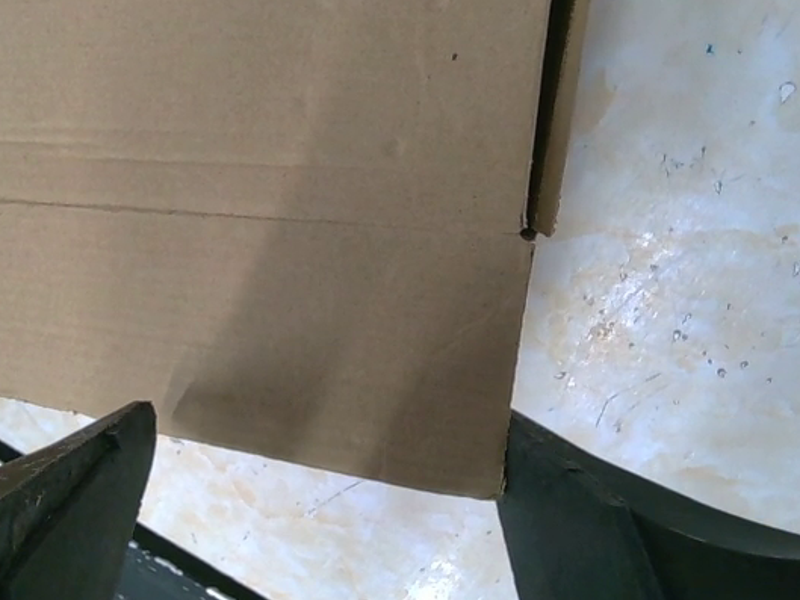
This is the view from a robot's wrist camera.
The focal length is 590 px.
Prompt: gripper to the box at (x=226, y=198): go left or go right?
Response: Left.

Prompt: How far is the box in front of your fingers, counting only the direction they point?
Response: Roughly 40 millimeters.

